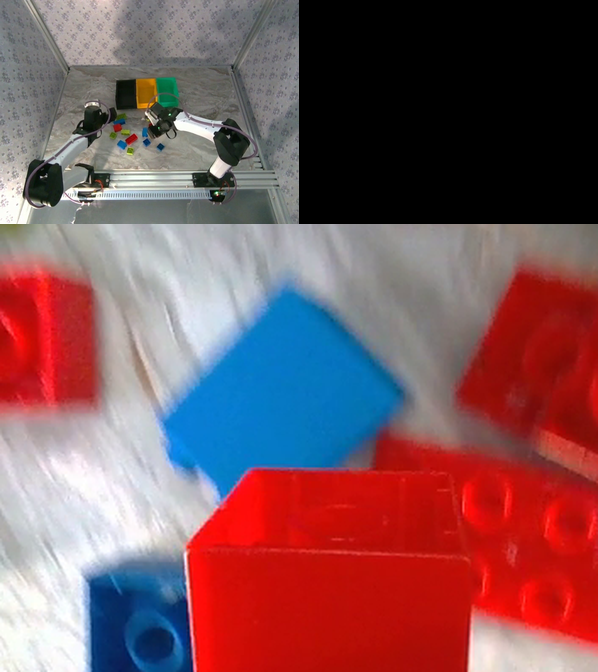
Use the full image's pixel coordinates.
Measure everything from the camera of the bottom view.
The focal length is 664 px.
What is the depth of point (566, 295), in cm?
12.8
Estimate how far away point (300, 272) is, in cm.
15.2
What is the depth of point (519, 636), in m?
0.151
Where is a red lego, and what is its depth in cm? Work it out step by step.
Location: (331, 654)
Endpoints: (193, 653), (465, 658)
Apparent size = √((465 − 193)² + (658 − 653)²) = 272 px
True size ≈ 3.1 cm
Depth = focal length × true size ÷ apparent size = 664 × 3.1 ÷ 272 = 7.6 cm
